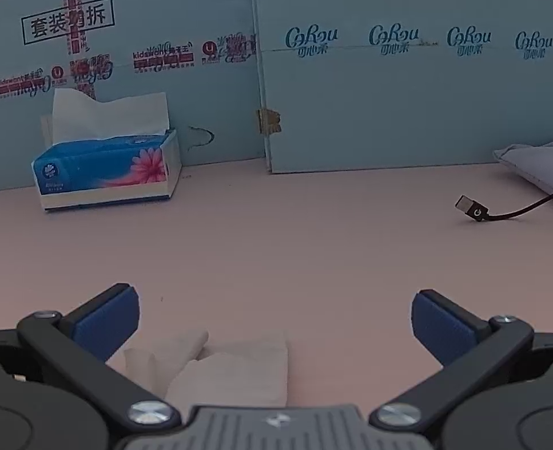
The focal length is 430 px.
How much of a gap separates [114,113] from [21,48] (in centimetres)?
16.0

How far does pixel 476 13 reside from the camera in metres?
0.379

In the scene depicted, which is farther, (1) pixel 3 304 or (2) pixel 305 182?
(2) pixel 305 182

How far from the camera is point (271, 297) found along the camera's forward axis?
11.10 inches

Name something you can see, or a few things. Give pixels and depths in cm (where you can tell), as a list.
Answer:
- USB cable (476, 210)
- crumpled white tissue (224, 364): 21.8 cm

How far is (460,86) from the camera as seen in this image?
1.369ft

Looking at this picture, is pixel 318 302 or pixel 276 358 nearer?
pixel 276 358

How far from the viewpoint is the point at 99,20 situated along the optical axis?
43.5 cm

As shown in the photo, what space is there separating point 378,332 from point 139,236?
231 mm

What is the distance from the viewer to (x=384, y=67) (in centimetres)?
41.4

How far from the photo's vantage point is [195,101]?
0.492m

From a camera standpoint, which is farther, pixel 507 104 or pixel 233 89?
pixel 233 89

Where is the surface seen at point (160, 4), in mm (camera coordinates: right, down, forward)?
(-136, -254, 436)

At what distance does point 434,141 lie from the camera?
448 mm

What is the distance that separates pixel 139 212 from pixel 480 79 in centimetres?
39.2

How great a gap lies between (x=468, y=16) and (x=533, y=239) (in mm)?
245

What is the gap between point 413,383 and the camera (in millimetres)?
205

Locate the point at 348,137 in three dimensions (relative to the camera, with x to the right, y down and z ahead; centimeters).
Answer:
(7.9, -9.5, 45.2)
